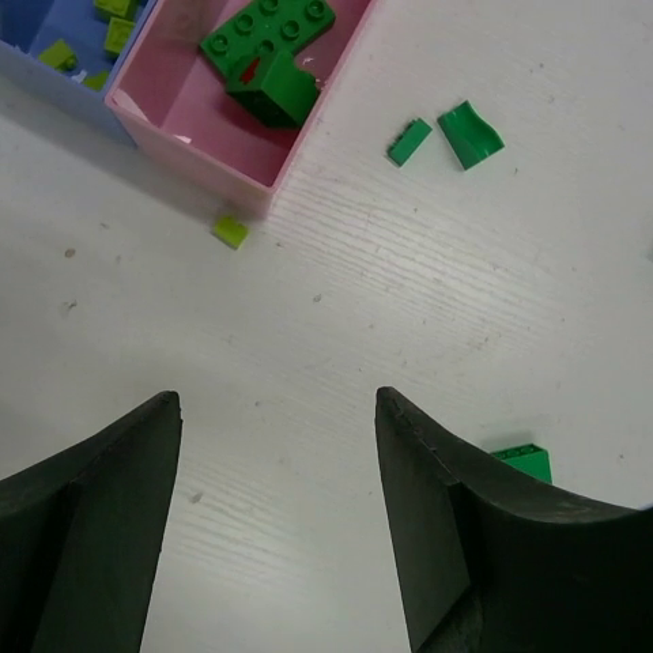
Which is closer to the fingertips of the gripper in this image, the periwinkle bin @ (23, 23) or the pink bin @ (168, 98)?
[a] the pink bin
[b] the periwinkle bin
a
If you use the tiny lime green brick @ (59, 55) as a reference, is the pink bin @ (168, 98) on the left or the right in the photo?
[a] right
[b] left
a
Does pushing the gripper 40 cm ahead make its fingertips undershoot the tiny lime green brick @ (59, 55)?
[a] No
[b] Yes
a
